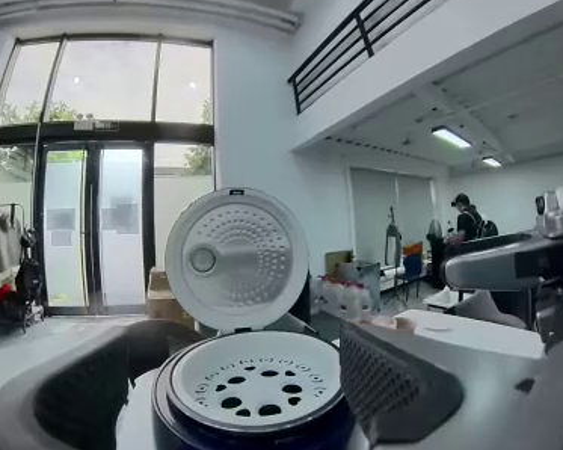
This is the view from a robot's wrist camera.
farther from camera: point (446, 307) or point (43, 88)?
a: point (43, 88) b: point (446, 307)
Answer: a
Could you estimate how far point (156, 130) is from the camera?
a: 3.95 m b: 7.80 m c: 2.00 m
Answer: a
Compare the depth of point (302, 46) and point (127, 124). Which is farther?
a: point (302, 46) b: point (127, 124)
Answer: a
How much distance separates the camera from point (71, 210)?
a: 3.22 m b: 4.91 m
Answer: a
